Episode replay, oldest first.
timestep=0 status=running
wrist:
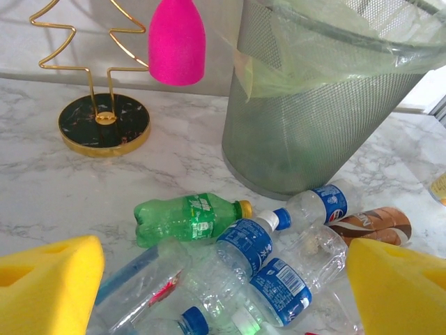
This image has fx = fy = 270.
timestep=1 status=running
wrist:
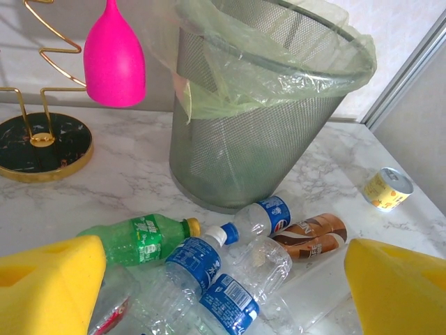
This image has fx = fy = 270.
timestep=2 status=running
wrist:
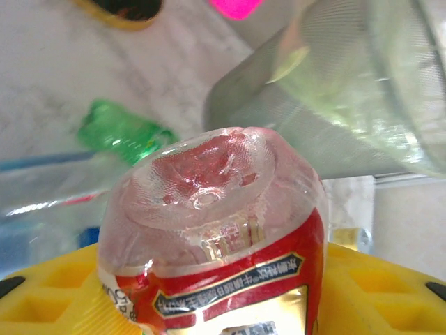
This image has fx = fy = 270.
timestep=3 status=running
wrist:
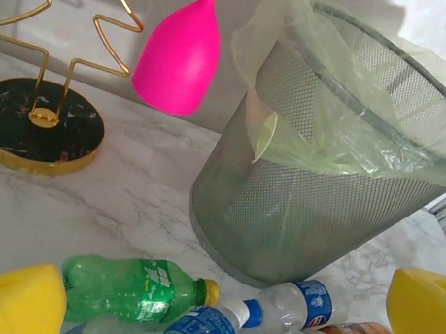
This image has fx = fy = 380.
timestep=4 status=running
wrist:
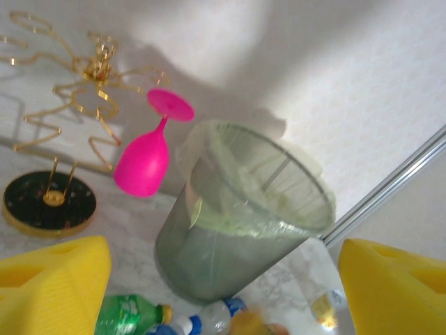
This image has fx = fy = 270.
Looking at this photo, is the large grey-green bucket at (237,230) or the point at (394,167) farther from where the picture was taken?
the point at (394,167)
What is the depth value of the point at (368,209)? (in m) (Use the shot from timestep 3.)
0.364 metres
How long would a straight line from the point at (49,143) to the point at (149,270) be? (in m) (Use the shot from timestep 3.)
0.210 metres
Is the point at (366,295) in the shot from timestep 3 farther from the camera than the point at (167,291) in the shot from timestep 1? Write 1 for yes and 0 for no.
1
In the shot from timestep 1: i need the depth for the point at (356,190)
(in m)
0.611 metres
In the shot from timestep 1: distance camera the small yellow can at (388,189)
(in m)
0.553 metres
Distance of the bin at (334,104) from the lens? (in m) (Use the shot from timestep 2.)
0.257 metres
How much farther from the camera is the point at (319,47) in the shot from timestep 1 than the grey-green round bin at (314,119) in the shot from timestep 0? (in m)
0.114 metres
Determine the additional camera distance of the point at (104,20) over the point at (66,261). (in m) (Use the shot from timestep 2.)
0.299 metres
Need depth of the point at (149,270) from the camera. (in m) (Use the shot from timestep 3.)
0.368 metres
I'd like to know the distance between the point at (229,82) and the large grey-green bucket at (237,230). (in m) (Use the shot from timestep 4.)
0.327 metres
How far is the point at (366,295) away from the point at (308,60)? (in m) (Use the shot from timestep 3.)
0.429 metres
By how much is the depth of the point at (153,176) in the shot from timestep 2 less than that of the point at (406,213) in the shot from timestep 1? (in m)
0.521 metres
